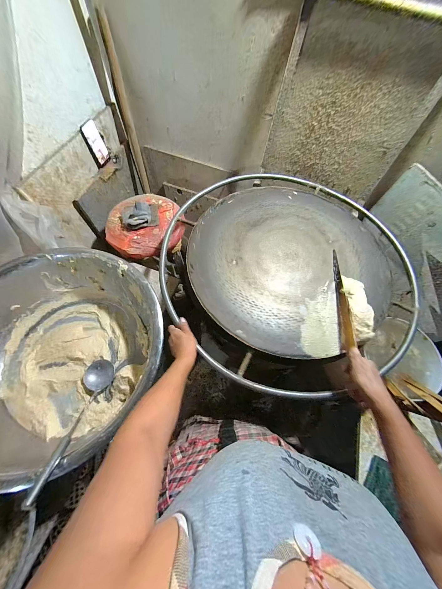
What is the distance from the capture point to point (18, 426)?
0.624 m

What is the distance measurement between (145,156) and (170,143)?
6.09 inches

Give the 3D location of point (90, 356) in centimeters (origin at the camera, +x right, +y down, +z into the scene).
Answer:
(-43.4, 20.7, 72.9)

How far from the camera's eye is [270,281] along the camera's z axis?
0.648 meters

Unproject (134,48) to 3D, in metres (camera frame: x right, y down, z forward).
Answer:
(-0.321, -0.910, 0.810)

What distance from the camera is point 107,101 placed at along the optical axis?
3.083 ft

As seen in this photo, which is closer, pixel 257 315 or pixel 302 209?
pixel 257 315

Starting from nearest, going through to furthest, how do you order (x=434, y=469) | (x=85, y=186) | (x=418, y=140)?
(x=434, y=469) → (x=418, y=140) → (x=85, y=186)

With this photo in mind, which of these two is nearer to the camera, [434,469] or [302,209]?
[434,469]

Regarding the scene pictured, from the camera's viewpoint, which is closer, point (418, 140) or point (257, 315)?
point (257, 315)

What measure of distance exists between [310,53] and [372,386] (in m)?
0.958

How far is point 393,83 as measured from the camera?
673mm

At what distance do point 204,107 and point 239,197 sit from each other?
45.8 cm

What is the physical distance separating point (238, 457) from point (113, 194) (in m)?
1.224

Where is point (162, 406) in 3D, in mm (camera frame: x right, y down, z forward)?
(-102, 195, 381)

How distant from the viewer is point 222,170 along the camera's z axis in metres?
1.120

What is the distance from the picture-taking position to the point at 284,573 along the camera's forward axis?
0.551 feet

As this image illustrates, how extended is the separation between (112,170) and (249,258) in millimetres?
846

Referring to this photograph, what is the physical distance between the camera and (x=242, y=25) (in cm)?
68.7

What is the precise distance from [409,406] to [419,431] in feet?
0.340

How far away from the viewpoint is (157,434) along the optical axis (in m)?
0.344

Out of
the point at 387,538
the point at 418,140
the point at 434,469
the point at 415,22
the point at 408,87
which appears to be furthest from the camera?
the point at 418,140

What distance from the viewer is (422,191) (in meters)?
0.788
